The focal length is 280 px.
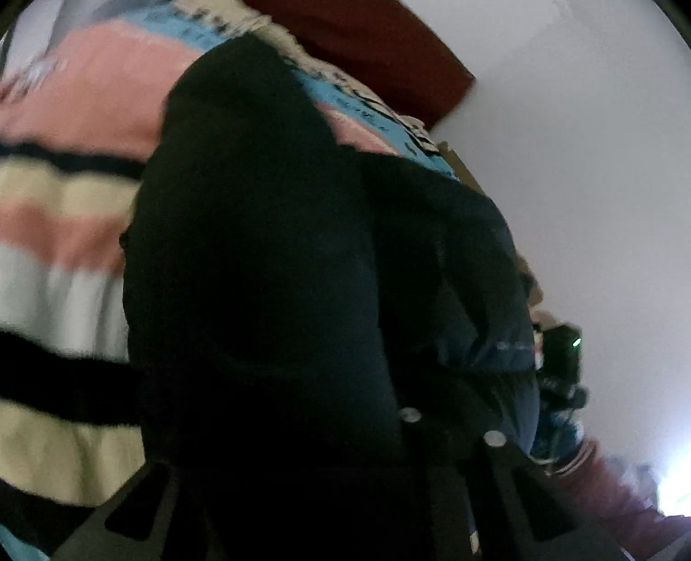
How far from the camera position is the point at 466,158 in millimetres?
1270

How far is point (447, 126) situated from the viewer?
139.8cm

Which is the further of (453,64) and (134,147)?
(453,64)

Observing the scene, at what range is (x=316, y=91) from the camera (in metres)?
0.716

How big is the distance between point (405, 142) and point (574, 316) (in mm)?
939

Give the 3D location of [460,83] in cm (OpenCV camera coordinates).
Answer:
(65.0, -111.9, 121.6)

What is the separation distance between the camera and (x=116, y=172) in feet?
0.564

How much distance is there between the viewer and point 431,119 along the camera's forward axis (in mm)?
1383

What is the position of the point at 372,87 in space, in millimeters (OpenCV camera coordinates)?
(137, -964, 1164)

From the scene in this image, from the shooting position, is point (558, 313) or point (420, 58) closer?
point (558, 313)

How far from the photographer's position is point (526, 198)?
38.98 inches

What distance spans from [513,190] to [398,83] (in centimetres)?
77.8

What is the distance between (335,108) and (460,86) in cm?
104.4

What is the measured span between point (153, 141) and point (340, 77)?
107.4 cm

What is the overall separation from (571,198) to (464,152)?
63.4cm

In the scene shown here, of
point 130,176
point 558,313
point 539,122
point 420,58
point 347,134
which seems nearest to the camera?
point 130,176

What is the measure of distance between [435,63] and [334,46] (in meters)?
0.540

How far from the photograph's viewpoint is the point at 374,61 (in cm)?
105.2

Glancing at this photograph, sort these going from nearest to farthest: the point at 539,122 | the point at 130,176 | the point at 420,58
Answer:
the point at 130,176 → the point at 539,122 → the point at 420,58

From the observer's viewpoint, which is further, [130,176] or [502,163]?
[502,163]

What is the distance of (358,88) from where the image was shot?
3.379ft

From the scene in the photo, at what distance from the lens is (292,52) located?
80.1 centimetres

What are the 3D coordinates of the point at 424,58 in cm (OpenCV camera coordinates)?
(40.8, -113.7, 107.2)
